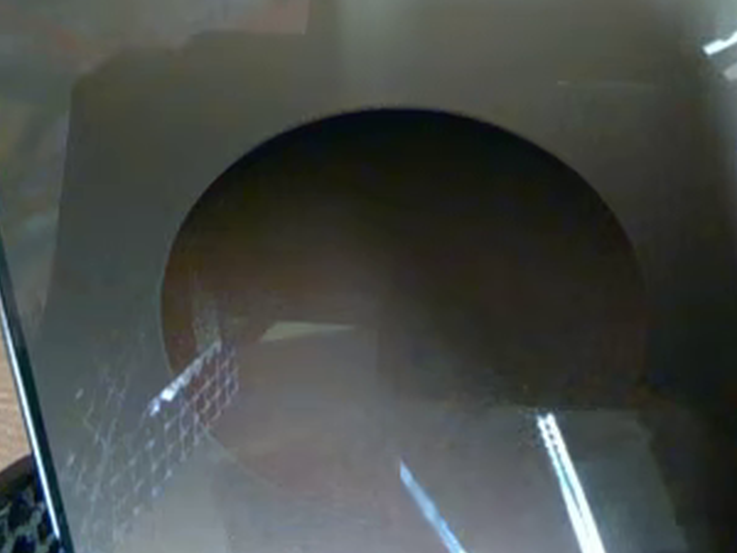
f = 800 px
Is pixel (38, 500) nearer the camera than pixel (716, 192) is?
no
Please determine how far apart pixel (158, 109) and pixel (264, 335) are. Use cm.
2.4 cm
For this image, determine the depth of pixel (669, 60). Use cm.
6.4 cm
Give me the depth of pixel (305, 387). Use cm.
8.1 cm
How far away does pixel (158, 109) sit from the point where this was shot in cm?
6.9 cm
